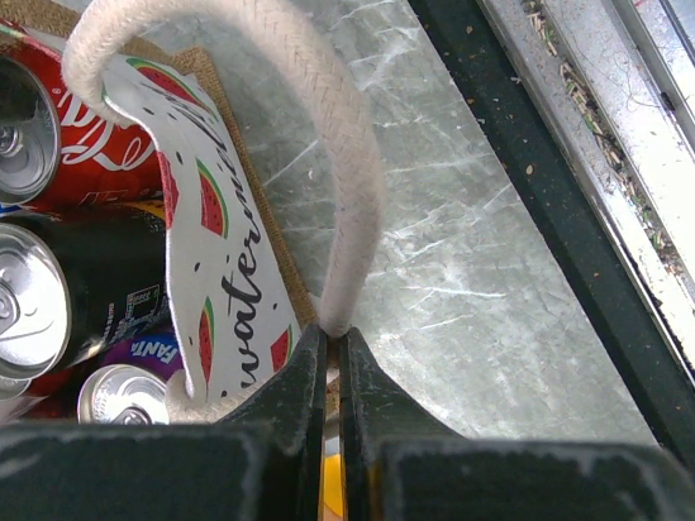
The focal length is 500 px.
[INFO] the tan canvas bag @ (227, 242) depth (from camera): 19 cm.
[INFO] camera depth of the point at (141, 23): 11 cm.
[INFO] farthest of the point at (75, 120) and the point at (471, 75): The point at (471, 75).
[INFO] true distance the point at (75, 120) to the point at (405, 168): 15 cm.
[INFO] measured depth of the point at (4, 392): 21 cm.
